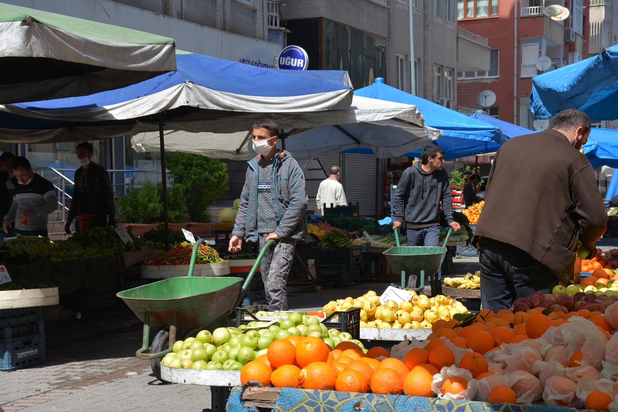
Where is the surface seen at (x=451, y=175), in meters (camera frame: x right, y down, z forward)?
(6.74, -1.44, 32.00)

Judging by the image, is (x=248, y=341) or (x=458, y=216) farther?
(x=458, y=216)

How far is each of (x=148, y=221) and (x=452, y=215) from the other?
864cm

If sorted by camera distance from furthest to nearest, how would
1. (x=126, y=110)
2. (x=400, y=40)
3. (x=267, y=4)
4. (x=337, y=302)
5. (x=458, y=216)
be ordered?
1. (x=400, y=40)
2. (x=267, y=4)
3. (x=458, y=216)
4. (x=126, y=110)
5. (x=337, y=302)

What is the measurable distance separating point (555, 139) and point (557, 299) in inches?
44.5

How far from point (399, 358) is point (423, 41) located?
94.5 ft

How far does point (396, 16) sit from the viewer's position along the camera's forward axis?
2806 centimetres

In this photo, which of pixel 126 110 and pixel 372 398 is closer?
pixel 372 398

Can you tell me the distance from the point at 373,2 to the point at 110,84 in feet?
68.2

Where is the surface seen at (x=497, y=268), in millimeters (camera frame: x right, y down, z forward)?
(1317, 440, 4730)

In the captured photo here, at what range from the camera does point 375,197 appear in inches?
1116

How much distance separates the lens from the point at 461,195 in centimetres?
2653

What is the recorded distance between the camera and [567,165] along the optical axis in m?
4.41

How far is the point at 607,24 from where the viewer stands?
55906mm

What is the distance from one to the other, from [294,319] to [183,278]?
115 cm

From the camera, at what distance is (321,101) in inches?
323

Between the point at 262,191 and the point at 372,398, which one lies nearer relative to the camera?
the point at 372,398

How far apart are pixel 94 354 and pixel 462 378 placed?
4.77 metres

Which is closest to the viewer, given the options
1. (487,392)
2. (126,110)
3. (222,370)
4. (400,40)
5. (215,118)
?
(487,392)

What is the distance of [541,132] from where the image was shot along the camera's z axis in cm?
462

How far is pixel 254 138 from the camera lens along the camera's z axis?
6109 mm

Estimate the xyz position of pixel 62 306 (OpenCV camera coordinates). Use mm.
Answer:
(-3036, 1243, 8328)

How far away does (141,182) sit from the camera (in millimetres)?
16859
